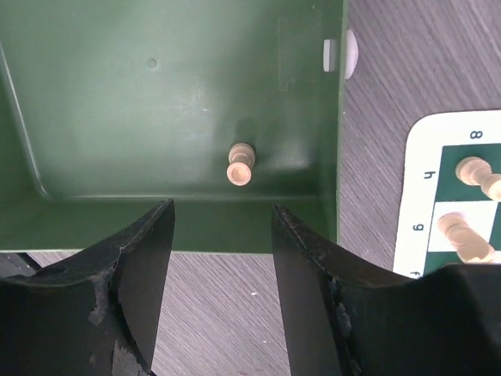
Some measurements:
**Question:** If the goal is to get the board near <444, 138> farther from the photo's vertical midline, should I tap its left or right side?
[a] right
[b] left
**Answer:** b

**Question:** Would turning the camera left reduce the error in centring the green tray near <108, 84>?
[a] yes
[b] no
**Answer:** a

